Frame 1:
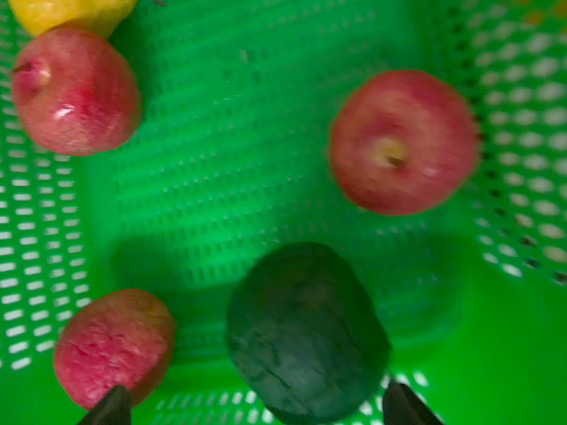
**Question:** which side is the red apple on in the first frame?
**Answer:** right

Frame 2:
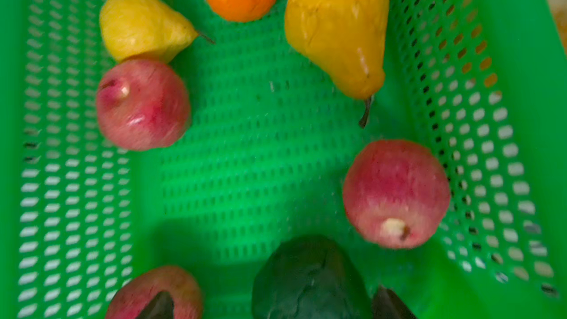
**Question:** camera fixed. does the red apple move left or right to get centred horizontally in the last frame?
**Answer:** right

